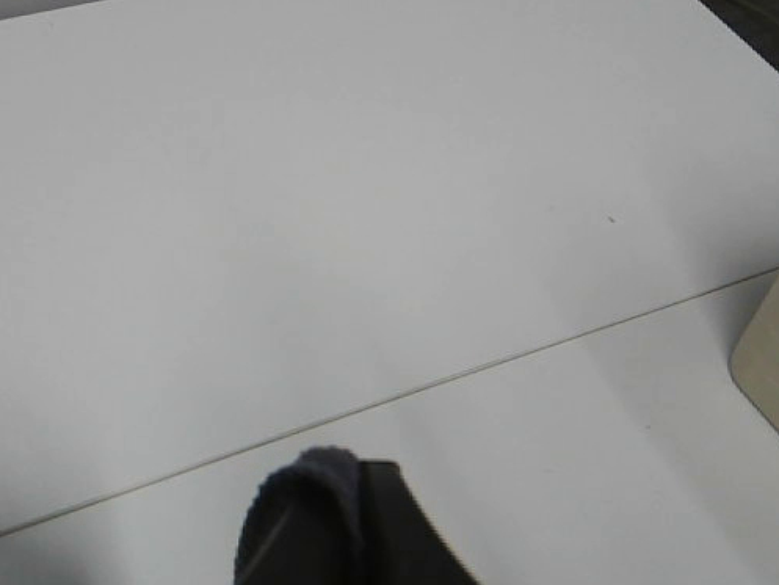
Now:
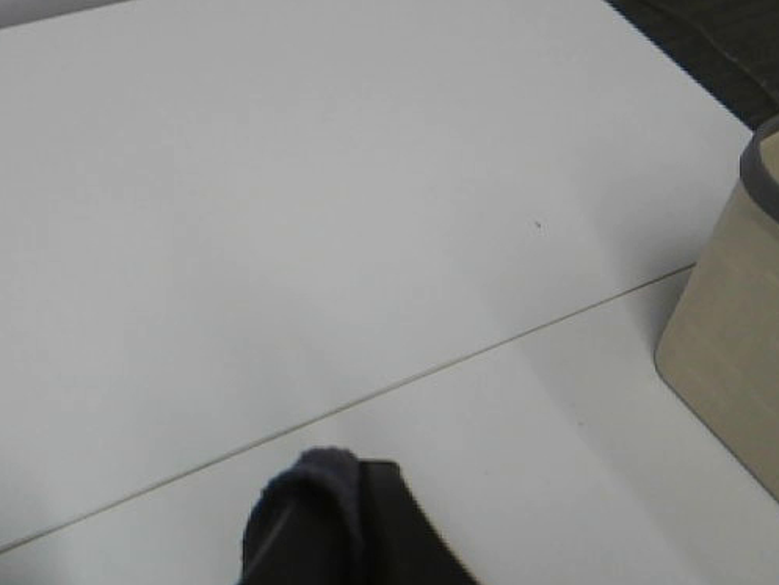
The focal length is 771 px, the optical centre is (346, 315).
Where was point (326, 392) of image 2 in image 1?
[383, 379]
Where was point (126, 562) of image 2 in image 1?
[176, 536]
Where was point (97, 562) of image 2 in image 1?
[149, 534]
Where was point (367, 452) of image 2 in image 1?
[422, 442]
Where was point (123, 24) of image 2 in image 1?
[195, 0]
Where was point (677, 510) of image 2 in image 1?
[747, 524]
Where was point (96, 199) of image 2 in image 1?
[162, 174]
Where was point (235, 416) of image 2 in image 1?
[291, 397]
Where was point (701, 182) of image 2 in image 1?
out of view
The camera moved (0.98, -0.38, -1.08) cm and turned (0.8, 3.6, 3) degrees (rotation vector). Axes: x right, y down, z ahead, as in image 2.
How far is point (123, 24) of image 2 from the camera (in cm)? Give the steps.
Match in image 1: (195, 0)
Lens distortion: small
Corrected for the turn = (195, 0) rotated by (-0.8, -3.6, -3) degrees = (129, 18)
Parallax in x = 129 - 123 = 6 px, too small to triangulate
Estimated depth ≈ 87.7 cm
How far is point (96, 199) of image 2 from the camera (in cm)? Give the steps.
Match in image 1: (162, 174)
Lens distortion: small
Corrected for the turn = (162, 174) rotated by (-0.8, -3.6, -3) degrees = (103, 194)
Parallax in x = 103 - 96 = 7 px, too small to triangulate
Estimated depth ≈ 71.3 cm
